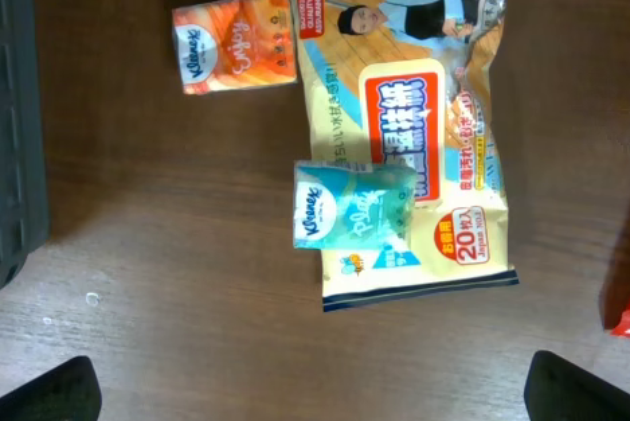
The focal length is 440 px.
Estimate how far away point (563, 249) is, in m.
0.319
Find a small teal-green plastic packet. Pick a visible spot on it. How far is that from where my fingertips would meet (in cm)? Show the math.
Where the fingertips would meet: pixel (310, 379), depth ≈ 9.5 cm
Small teal-green plastic packet: pixel (355, 198), depth ≈ 26.0 cm
Forward = object depth - fingertip depth = 26.0 - 9.5 = 16.5 cm
Right of the fingertips ≈ 2.5 cm
Down from the fingertips ≈ -4.9 cm
Distance = sqrt(forward^2 + right^2 + down^2) = sqrt(16.5^2 + 2.5^2 + (-4.9)^2) = 17.4 cm
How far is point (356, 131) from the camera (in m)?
0.279
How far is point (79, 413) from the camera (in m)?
0.088
